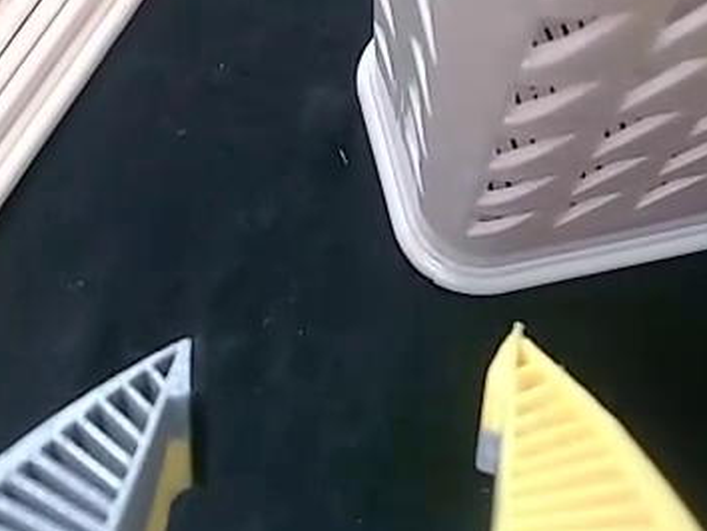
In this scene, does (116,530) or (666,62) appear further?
(666,62)

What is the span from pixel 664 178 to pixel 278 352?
8.5cm

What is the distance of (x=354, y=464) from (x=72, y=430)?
0.312 feet

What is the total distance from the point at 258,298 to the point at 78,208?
5.0cm

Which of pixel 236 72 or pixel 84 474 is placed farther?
pixel 236 72

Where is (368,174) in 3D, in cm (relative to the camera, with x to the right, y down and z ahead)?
(0.4, -2.1, 21.3)

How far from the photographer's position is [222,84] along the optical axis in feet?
0.726

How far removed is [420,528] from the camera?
19.0cm

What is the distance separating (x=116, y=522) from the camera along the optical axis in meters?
0.094

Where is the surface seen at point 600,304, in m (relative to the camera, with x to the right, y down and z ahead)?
(0.052, 0.008, 0.203)

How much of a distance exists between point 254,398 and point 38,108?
9.1 centimetres

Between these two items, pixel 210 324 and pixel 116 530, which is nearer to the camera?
pixel 116 530

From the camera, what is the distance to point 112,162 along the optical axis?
21.5 centimetres

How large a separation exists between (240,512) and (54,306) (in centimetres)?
6.3

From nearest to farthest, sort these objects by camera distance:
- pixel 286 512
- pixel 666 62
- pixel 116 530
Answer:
pixel 116 530 → pixel 666 62 → pixel 286 512

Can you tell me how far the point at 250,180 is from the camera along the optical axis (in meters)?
0.213

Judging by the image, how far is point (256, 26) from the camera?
0.742ft

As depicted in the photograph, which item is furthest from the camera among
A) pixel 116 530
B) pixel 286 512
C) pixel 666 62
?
pixel 286 512

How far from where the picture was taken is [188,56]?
22.4 cm

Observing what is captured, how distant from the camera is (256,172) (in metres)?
0.214

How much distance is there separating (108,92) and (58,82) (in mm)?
13

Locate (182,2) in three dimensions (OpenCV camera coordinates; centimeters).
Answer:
(-4.4, -6.8, 22.9)

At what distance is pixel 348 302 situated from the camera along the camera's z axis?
0.204m
